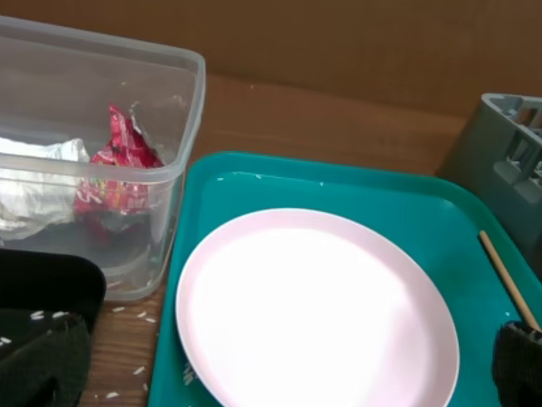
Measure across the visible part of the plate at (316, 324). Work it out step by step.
Real size ≈ 18.4 cm
Edge pixels: (177, 315), (450, 315)
Size in the image = 450 - 177 = 273 px
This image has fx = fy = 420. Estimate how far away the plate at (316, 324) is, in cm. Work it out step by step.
Distance from the camera = focal length * real size / size in the image = 420 * 18.4 / 273 = 28.3 cm
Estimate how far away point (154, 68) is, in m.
0.353
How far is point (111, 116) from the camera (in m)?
0.352
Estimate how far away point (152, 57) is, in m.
0.349
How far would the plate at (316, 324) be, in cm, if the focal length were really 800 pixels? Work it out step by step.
Distance from the camera = focal length * real size / size in the image = 800 * 18.4 / 273 = 53.9 cm
